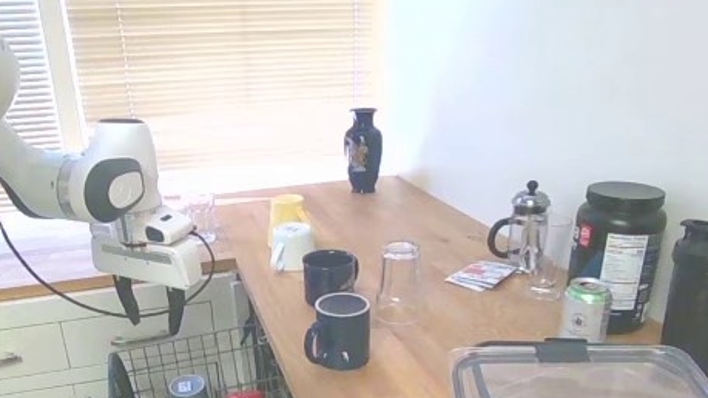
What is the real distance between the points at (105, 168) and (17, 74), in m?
0.175
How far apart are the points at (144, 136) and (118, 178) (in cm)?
9.6
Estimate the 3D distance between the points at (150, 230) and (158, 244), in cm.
2.5
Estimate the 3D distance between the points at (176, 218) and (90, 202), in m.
0.160
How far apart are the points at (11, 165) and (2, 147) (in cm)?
3.1
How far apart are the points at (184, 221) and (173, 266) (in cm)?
7.0
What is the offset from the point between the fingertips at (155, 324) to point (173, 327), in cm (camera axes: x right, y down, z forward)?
3.7, 0.2, -3.6
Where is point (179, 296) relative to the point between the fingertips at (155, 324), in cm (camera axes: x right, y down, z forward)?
5.0, -4.9, -5.0
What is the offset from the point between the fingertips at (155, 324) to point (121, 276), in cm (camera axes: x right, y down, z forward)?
-5.1, -8.1, -2.4
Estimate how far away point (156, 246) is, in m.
0.908
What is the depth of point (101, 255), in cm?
99.3
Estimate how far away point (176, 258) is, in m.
0.903
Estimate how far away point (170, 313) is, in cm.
97.9
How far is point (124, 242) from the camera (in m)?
0.939
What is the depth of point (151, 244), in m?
0.911
